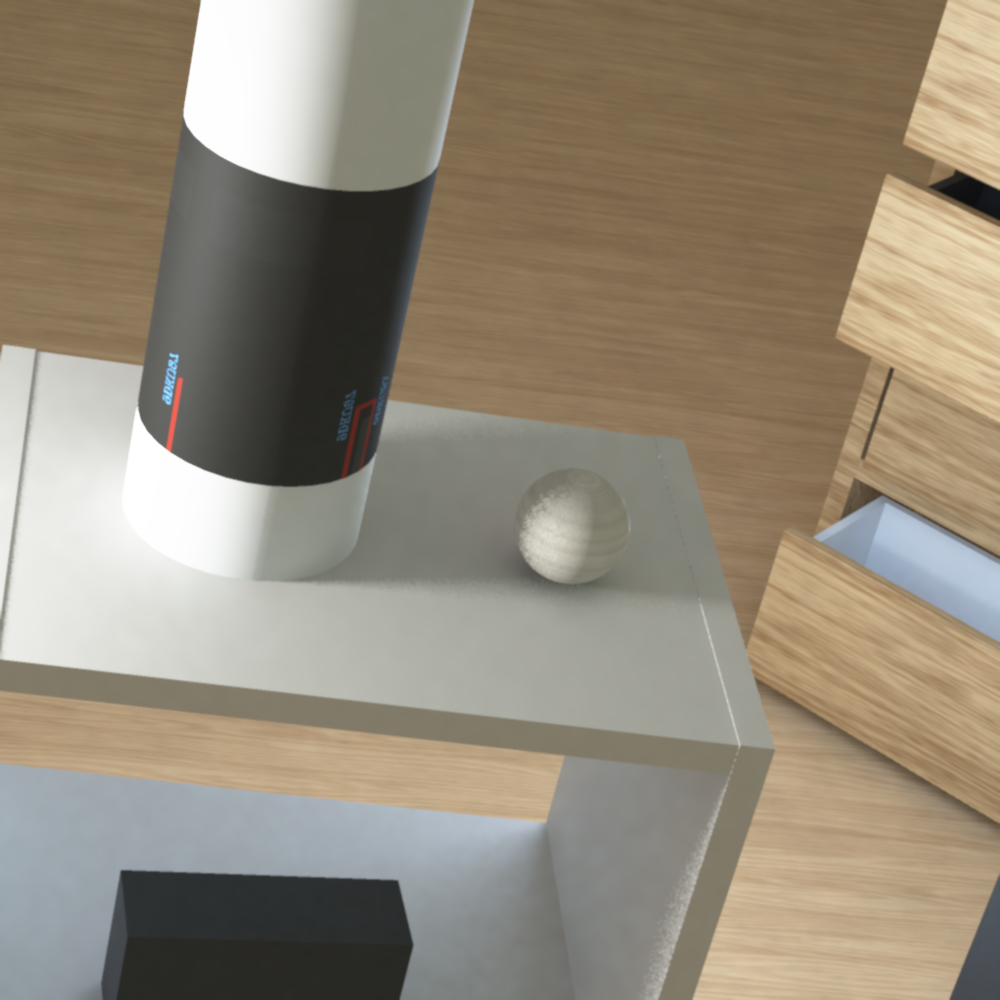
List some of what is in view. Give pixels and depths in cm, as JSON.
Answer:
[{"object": "ball", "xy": [572, 526], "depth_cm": 92.9}]

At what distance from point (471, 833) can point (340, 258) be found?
15.07 inches

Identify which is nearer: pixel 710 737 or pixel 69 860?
pixel 710 737

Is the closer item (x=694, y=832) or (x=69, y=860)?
(x=694, y=832)

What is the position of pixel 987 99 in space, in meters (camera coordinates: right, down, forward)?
(0.339, -0.278, 1.782)

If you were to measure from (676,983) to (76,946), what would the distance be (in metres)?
0.25

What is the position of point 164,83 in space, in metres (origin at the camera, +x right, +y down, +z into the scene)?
(-0.377, -0.468, 2.883)

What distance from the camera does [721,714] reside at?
2.966ft

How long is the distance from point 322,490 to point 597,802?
0.800 feet

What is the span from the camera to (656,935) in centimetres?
96.3

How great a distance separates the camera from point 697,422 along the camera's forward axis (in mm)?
2460

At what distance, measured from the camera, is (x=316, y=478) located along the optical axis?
899 millimetres

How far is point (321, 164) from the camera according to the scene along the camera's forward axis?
831 mm

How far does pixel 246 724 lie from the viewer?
6.245 ft

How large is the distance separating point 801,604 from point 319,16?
126.9cm

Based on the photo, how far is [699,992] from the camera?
1.75 metres

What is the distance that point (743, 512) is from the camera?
7.647 ft

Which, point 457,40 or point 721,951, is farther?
point 721,951
